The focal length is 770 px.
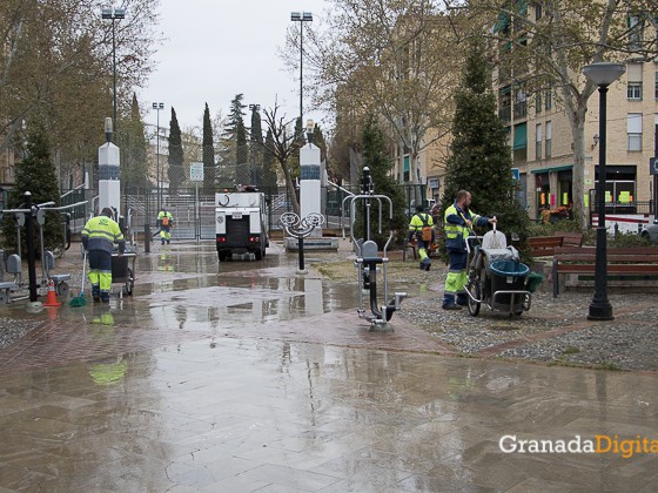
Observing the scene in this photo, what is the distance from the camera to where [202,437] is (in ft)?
18.6

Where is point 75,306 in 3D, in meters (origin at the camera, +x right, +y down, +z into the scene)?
(-4.31, 1.03, 13.13)

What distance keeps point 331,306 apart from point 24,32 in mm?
21450

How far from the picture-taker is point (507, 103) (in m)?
27.8

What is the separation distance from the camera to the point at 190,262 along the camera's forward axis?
23.3 meters

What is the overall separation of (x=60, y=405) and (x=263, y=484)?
2.75 m

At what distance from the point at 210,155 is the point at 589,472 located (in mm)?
35961

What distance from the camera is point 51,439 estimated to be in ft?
18.7

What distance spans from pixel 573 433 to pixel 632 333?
173 inches

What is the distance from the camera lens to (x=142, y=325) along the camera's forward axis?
11.1 m

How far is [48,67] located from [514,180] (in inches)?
800

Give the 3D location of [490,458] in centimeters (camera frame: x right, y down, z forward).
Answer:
(108, 141, 509)

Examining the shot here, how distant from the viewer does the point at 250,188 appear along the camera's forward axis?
25.0 m

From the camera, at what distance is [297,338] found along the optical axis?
9757 millimetres

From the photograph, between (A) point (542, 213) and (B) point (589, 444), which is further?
(A) point (542, 213)

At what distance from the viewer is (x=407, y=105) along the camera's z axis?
122 ft

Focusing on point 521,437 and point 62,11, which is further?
point 62,11

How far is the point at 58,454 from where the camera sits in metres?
5.34

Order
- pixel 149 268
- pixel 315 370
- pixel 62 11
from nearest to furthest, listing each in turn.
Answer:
1. pixel 315 370
2. pixel 149 268
3. pixel 62 11

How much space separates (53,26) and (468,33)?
1659 centimetres

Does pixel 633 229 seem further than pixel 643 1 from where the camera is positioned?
Yes

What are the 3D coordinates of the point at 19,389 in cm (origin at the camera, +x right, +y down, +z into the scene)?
(-295, 136, 736)

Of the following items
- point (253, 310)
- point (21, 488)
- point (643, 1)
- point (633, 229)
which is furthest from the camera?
point (633, 229)
